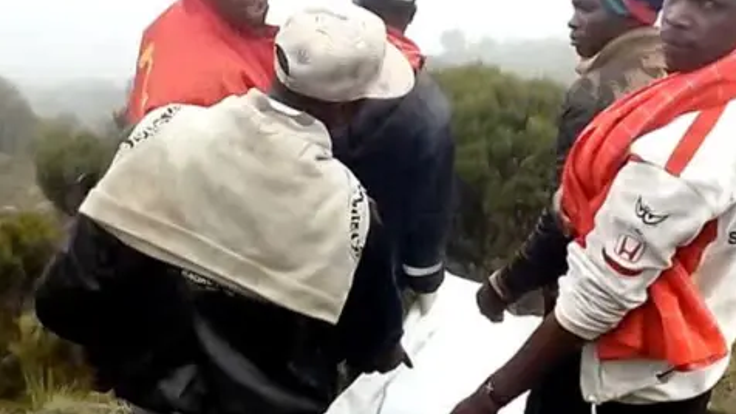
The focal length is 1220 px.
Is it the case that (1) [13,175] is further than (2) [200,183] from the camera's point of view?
Yes

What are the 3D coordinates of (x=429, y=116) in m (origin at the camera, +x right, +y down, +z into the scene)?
(0.15, -0.22, 2.94)

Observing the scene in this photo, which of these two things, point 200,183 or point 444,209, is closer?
point 200,183

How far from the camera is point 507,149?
5.64m

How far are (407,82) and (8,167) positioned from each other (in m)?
12.1

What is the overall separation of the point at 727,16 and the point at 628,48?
22.3 inches

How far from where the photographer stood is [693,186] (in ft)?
5.90

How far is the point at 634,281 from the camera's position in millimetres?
1859

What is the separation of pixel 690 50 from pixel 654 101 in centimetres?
14

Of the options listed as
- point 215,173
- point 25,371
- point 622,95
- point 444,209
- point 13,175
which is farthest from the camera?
point 13,175

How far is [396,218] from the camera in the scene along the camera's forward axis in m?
3.02

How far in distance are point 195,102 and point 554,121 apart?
11.6 ft

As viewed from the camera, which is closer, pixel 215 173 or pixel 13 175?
pixel 215 173

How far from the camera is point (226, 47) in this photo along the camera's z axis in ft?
8.60

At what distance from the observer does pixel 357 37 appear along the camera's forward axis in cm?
190

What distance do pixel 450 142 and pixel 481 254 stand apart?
2.41 m

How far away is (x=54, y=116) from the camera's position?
10615mm

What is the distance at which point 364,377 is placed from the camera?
3361 millimetres

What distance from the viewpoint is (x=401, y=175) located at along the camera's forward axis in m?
2.95

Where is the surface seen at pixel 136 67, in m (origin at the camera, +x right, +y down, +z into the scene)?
(-0.53, -0.32, 2.75)

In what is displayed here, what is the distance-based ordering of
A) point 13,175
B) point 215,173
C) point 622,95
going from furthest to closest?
1. point 13,175
2. point 622,95
3. point 215,173

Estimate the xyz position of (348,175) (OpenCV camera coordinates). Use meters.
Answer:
(-0.03, -0.05, 1.98)

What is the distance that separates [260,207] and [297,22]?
0.98 ft
